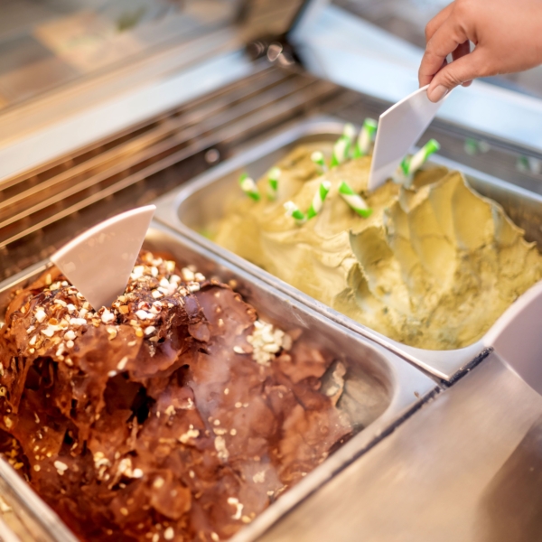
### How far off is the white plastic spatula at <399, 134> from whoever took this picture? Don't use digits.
Twenty-eight inches.

